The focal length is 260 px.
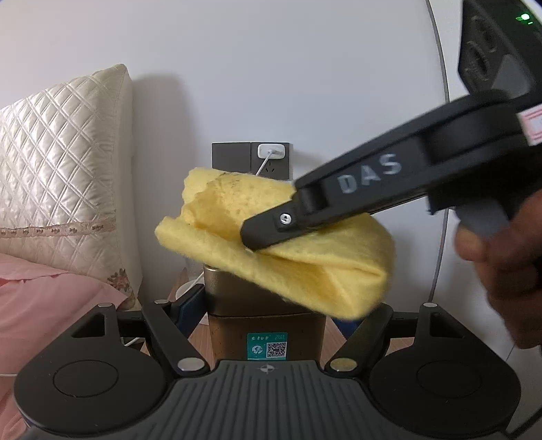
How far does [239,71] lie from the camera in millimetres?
608

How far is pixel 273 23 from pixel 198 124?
37.7cm

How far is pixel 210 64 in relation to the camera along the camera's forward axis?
0.585 meters

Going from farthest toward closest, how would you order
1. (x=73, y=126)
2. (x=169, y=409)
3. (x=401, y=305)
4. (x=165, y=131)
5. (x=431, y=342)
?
(x=401, y=305)
(x=165, y=131)
(x=73, y=126)
(x=431, y=342)
(x=169, y=409)

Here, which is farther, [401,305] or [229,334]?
[401,305]

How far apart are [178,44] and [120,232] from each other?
0.502m

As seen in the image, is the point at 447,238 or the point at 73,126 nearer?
the point at 73,126

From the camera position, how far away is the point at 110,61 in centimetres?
49.9

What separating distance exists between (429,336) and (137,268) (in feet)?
2.168

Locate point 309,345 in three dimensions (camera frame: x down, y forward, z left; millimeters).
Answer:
(70, 133, -22)

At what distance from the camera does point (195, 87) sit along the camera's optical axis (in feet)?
1.925

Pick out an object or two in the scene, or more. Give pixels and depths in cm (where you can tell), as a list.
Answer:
- gold-brown square tin container (265,328): 12.8 cm
- folded yellow cloth (305,252)

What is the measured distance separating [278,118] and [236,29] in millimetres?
296

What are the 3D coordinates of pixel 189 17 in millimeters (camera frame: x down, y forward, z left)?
(-562, 538, 220)

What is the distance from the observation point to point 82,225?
450 mm

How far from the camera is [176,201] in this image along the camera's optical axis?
0.628 metres

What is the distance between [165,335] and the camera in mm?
74

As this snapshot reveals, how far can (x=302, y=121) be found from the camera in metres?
0.676
